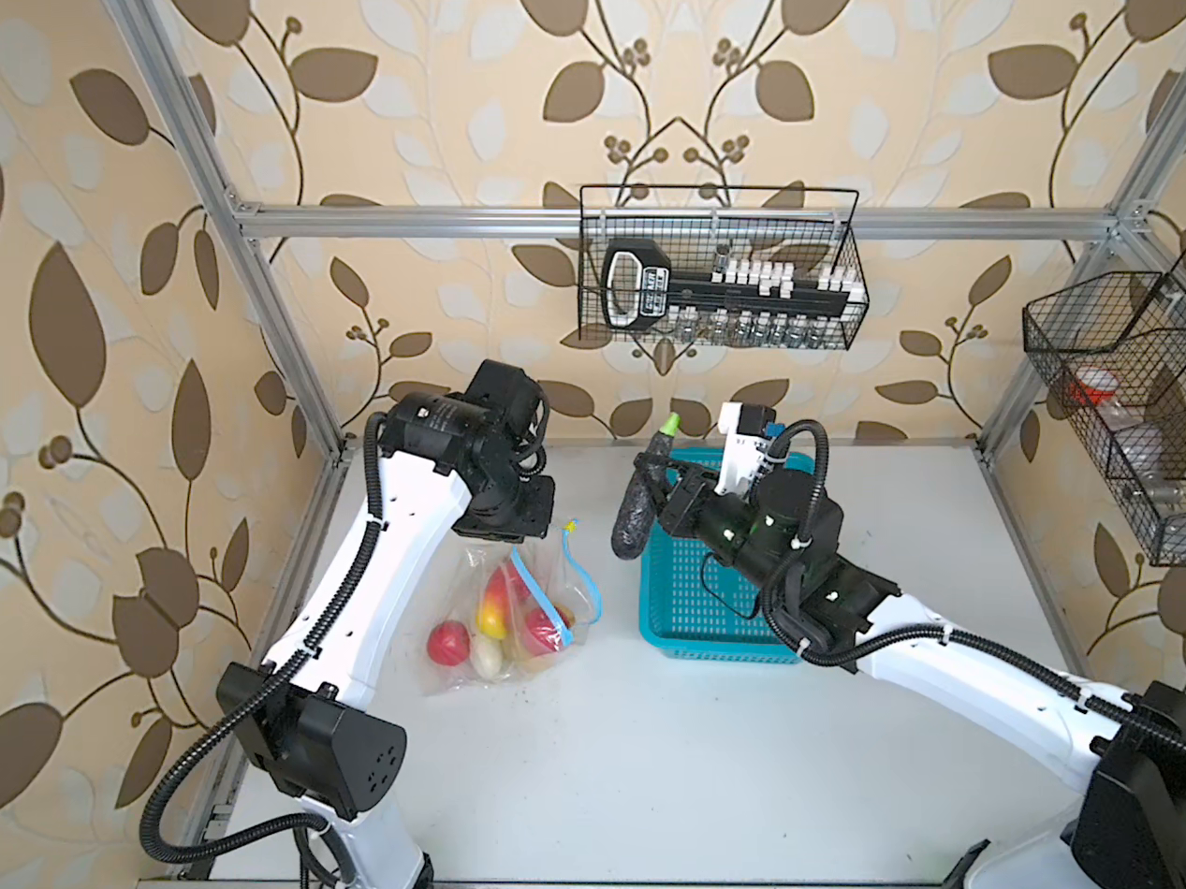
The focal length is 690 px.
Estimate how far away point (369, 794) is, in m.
0.495
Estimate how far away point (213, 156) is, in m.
0.877
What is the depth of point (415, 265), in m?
0.995
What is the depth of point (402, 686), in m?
0.925
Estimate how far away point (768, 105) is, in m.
0.835
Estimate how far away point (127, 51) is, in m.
0.770
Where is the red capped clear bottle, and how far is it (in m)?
(1092, 386), 0.820 m
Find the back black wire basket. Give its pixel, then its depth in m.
(695, 265), 0.873 m
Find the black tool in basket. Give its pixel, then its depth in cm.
(636, 275), 83.6 cm
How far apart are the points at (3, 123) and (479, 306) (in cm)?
54.9
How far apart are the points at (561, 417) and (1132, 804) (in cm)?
96.9
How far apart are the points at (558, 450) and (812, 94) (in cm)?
64.7
